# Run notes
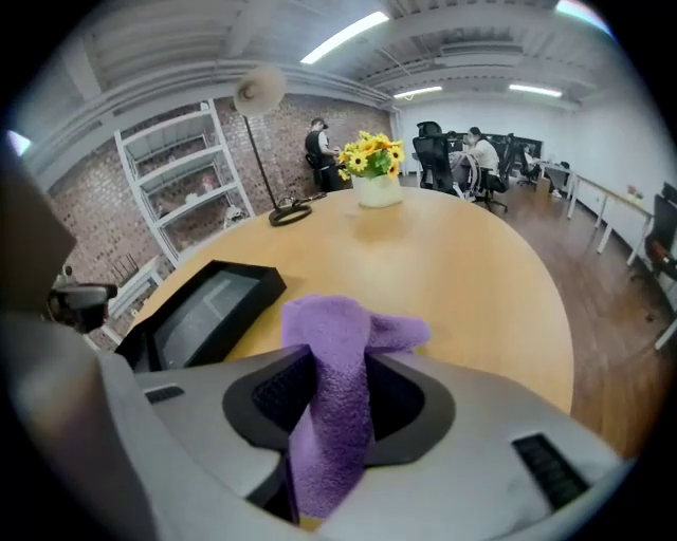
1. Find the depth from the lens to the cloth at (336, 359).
By my estimate, the cloth at (336, 359) is 8.5 cm from the camera.
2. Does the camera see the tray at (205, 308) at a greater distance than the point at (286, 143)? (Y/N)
N.
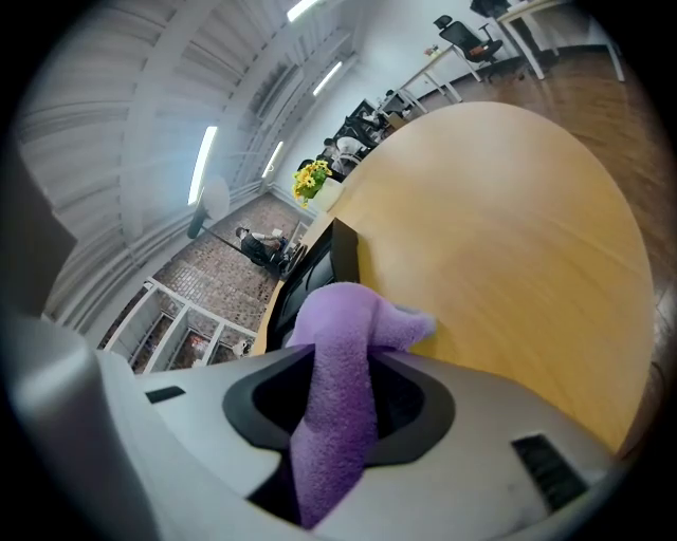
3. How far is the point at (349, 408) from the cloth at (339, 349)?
Between the point at (349, 408) and the cloth at (339, 349), the distance is 3.6 cm.
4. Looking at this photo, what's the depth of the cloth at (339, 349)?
The camera is separated from the cloth at (339, 349) by 8.6 cm.
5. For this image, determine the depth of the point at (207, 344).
The point at (207, 344) appears at a camera distance of 128.7 cm.
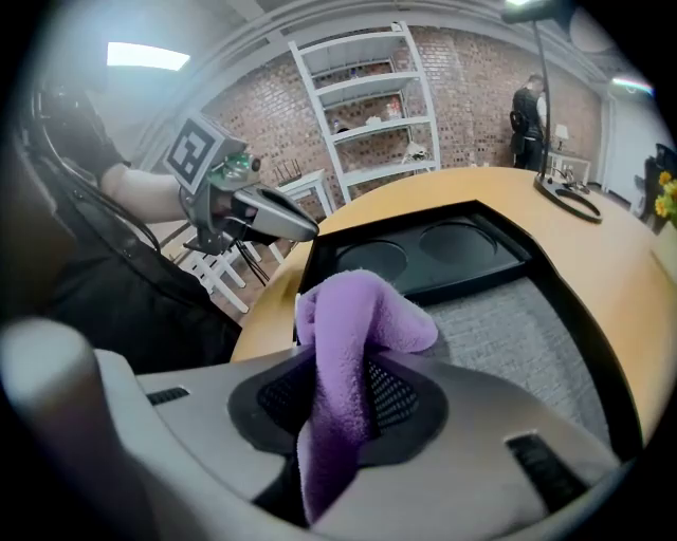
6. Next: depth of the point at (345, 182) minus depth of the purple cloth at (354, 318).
Taking the purple cloth at (354, 318) as the reference, the point at (345, 182) is farther away by 132.0 cm.
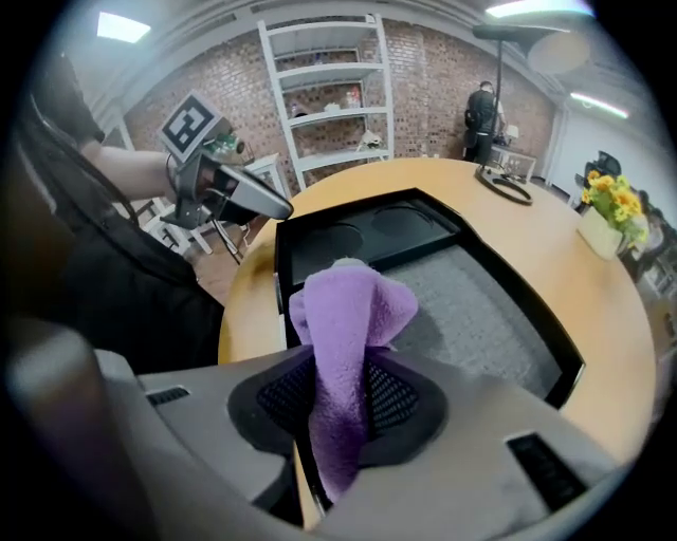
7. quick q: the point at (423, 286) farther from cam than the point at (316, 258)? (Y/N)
N.
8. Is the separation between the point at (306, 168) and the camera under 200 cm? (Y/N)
Y.
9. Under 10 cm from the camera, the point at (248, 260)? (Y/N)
N.
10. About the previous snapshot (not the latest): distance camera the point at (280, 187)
The camera's distance to the point at (280, 187) comes out to 154.3 cm.
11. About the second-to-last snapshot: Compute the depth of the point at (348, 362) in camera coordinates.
From where the picture was taken, the point at (348, 362) is about 8.8 cm away.
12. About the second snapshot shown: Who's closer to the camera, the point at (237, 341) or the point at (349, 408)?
Between the point at (237, 341) and the point at (349, 408), the one closer to the camera is the point at (349, 408).
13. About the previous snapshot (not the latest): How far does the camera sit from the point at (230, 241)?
Measured from the camera, the point at (230, 241) is 18.1 cm away.
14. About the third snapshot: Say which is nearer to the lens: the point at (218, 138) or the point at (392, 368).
Between the point at (218, 138) and the point at (392, 368), the one that comes first in depth is the point at (392, 368).
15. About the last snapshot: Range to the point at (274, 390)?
The camera's distance to the point at (274, 390) comes out to 6.1 cm.
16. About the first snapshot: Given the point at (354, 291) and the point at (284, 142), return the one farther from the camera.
Given the point at (354, 291) and the point at (284, 142), the farther one from the lens is the point at (284, 142).
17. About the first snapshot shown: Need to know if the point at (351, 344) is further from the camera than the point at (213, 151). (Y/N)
N.
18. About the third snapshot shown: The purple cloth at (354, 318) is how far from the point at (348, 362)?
The direct distance between the point at (348, 362) and the purple cloth at (354, 318) works out to 2.8 cm.
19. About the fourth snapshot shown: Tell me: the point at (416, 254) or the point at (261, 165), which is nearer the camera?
Of the point at (416, 254) and the point at (261, 165), the camera is closer to the point at (416, 254).
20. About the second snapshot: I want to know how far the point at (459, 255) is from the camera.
Along the camera's viewing axis, the point at (459, 255) is 9.6 cm out.
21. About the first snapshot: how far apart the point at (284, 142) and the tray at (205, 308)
The estimated distance from the tray at (205, 308) to the point at (284, 142) is 301.0 cm.
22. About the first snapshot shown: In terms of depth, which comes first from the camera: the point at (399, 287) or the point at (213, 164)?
Between the point at (399, 287) and the point at (213, 164), the one more in the foreground is the point at (399, 287).
